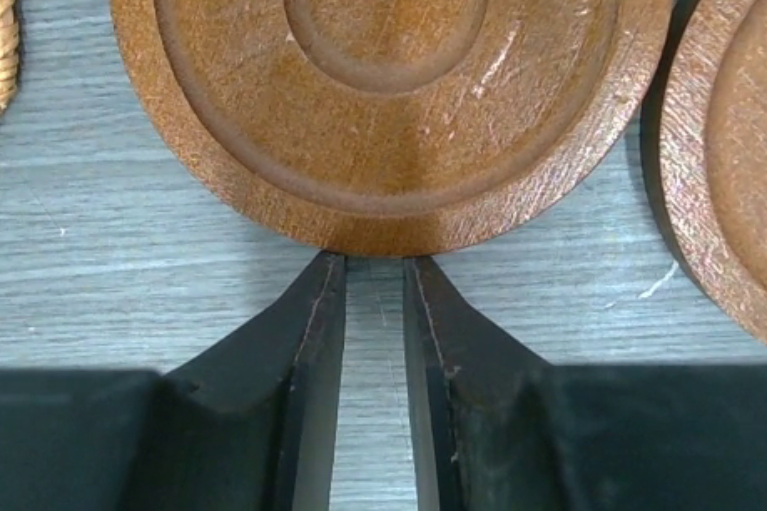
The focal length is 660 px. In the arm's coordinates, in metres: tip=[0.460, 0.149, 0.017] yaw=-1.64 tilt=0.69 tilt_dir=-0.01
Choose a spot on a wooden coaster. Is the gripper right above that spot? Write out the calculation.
Wooden coaster: pixel (391, 14)
Going straight down, the gripper lands at: (372, 263)
Error right in the picture ≈ 0.004 m
Error up in the picture ≈ 0.054 m
Picture right, in the arm's axes = (cos(yaw), sin(yaw)) = (cos(-1.64), sin(-1.64)) = (-0.069, -0.998)
Picture up, in the arm's axes = (-sin(yaw), cos(yaw)) = (0.998, -0.069)
Move = error right * picture right + error up * picture up = 0.004 * (-0.069, -0.998) + 0.054 * (0.998, -0.069) = (0.054, -0.008) m
Goal = tip + move = (0.460, 0.149) + (0.054, -0.008) = (0.514, 0.141) m
Distance to move = sqrt(0.054^2 + (-0.008)^2) = 0.055 m
Lined up (within 0.02 m)? 0.055 >= 0.02, so no
